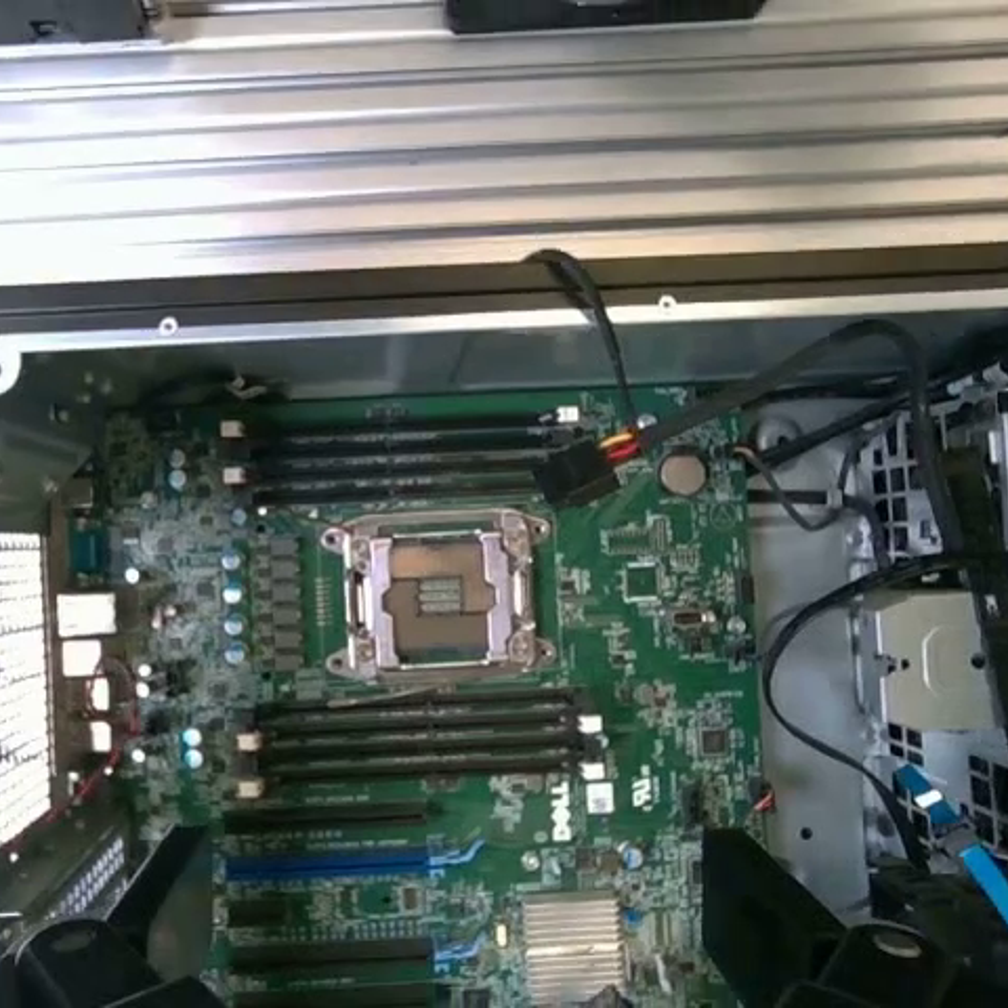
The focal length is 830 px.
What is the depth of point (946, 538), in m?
0.294
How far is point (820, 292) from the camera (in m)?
0.230
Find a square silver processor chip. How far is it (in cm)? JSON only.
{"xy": [437, 578], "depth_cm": 37.3}
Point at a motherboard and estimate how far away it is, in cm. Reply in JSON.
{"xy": [446, 704], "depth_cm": 37.1}
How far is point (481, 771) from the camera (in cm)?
37.0
